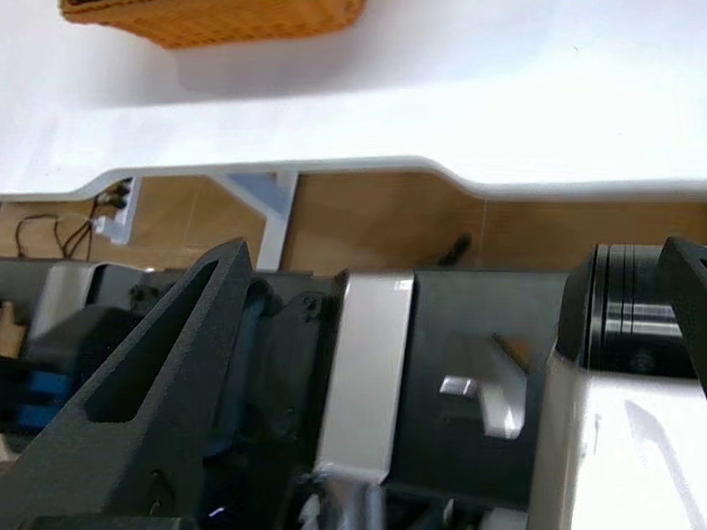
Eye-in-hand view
I wonder if the surface at (275, 160) is further away from the camera than the surface at (105, 180). -> no
I wonder if the surface at (483, 450) is further away from the camera than the surface at (353, 196). -> no
I wonder if the surface at (493, 70) is further away from the camera than the surface at (297, 209). -> no
Taking 8 inches as the threshold, is the surface at (419, 37) beyond it from the camera? -> yes
Judging from the image, how far is the surface at (493, 70) from the surface at (275, 160)? -> approximately 7.4 inches
